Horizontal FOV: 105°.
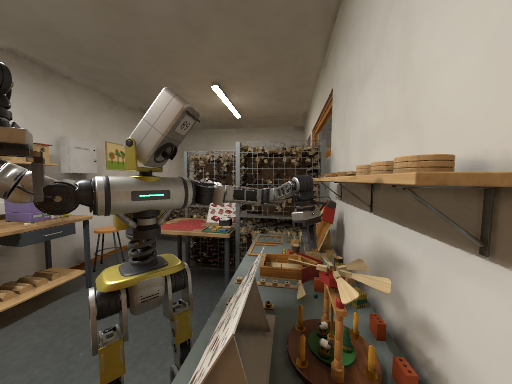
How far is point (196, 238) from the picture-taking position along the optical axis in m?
2.659

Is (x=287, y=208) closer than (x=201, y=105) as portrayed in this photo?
Yes

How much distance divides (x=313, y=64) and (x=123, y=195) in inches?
95.99

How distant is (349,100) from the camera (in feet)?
3.958

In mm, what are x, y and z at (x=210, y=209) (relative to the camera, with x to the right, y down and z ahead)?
(-545, 210, 2352)

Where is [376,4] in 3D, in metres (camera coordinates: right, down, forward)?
(0.520, -0.809, 0.847)

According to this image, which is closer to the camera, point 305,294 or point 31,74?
point 305,294

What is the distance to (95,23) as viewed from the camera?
167.2cm

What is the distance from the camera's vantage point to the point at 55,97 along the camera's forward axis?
2.468 m

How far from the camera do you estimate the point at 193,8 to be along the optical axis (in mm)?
1516

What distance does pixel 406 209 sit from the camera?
0.604 m

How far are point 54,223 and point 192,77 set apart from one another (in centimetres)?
221.5

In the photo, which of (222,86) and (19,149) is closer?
(19,149)

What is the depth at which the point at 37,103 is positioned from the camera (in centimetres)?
229.3

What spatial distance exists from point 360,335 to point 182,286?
0.686 meters

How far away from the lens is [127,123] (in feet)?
11.717

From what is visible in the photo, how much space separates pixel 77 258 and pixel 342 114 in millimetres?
3718

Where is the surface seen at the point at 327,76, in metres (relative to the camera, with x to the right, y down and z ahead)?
(0.707, -1.142, 1.942)

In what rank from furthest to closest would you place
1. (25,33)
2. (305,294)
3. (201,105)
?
(201,105) → (25,33) → (305,294)

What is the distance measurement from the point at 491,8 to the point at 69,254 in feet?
12.895

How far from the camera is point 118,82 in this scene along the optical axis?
8.855 ft

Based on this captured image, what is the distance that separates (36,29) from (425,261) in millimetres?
3147

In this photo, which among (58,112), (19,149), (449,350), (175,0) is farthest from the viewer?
(58,112)
